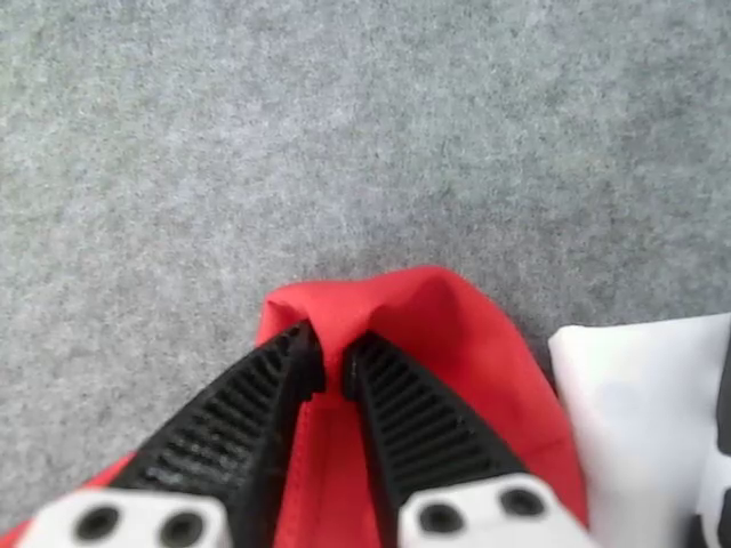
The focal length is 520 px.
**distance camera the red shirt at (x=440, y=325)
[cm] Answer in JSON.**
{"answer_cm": 12.9}

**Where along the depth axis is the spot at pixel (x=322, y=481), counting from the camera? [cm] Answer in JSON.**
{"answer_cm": 13.5}

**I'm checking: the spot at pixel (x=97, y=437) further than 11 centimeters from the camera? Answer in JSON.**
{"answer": true}

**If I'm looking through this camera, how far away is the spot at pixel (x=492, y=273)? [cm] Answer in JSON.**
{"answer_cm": 14.2}

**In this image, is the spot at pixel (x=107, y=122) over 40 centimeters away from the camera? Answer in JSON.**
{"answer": false}

